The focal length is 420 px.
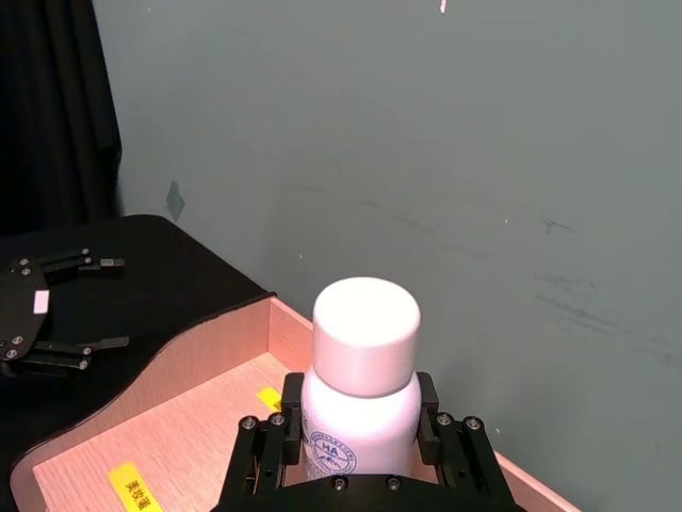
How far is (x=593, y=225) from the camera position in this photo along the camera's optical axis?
0.973 feet

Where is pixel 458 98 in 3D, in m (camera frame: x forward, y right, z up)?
(0.342, 0.098, 0.129)

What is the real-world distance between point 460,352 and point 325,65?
319mm

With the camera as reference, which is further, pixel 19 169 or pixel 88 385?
pixel 19 169

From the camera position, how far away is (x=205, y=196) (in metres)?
0.672

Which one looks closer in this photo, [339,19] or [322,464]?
[322,464]

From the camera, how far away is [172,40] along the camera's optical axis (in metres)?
0.623

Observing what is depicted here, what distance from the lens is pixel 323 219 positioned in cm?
49.2

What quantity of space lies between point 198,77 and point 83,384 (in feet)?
1.411

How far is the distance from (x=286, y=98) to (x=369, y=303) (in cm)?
40.9

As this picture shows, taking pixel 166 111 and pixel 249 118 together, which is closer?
pixel 249 118

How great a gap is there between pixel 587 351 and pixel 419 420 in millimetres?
244

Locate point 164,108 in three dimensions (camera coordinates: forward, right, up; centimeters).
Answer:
(69.3, -28.8, 24.6)

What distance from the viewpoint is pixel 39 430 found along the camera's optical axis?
35.9cm

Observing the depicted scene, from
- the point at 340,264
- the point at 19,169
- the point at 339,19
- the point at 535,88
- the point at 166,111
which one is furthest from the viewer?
the point at 19,169

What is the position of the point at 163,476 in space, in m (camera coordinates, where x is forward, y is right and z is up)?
(0.248, -0.104, -0.131)

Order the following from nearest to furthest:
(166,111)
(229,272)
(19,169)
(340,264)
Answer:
(340,264) → (229,272) → (166,111) → (19,169)

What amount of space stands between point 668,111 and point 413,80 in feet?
0.615

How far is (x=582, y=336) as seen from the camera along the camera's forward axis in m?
0.320

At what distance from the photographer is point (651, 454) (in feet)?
1.009

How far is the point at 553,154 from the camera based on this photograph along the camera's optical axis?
0.993 ft

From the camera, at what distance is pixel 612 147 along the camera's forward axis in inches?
10.90

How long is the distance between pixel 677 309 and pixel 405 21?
30.1cm
